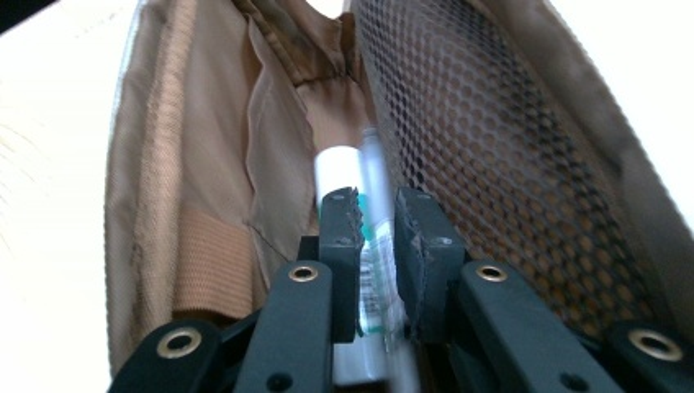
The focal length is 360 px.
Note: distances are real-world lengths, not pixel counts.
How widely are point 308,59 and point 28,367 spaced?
0.644 feet

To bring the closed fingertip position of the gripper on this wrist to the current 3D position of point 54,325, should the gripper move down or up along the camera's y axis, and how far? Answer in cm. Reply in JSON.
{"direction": "down", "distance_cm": 5.5}

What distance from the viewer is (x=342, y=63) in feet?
0.63

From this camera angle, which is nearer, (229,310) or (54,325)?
(229,310)

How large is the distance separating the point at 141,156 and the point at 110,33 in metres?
0.28

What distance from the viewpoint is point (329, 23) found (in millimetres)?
171

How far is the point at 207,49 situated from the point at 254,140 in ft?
0.11

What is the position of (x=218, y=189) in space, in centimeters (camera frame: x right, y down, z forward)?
(-3.3, -0.2, 9.3)

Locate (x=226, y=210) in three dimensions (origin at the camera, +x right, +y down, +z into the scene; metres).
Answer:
(-0.031, 0.004, 0.092)

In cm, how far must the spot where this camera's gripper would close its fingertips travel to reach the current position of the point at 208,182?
5.0

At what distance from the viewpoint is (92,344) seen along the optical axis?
160 mm

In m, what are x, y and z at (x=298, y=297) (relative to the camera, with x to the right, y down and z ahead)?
(-0.008, 0.017, 0.061)

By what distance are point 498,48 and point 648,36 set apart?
17.5cm

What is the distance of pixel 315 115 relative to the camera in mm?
193

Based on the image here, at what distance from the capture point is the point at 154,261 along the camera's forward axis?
0.06 metres

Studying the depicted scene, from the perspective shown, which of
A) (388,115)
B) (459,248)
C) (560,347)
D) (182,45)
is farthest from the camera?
(388,115)

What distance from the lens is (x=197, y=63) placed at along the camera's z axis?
107mm

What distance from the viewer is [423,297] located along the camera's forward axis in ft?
0.24

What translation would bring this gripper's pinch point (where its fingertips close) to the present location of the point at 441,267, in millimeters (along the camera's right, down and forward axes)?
(11, 8, -40)

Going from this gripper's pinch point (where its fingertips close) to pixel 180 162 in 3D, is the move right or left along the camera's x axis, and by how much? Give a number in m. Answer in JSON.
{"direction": "left", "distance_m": 0.047}

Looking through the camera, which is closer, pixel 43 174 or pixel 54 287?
pixel 54 287

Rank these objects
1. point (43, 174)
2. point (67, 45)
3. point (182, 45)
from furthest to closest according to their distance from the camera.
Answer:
point (67, 45)
point (43, 174)
point (182, 45)

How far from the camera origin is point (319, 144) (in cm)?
18.5

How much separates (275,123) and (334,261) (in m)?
0.09

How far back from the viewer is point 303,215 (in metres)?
0.15

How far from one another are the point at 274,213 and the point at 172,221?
5.5cm
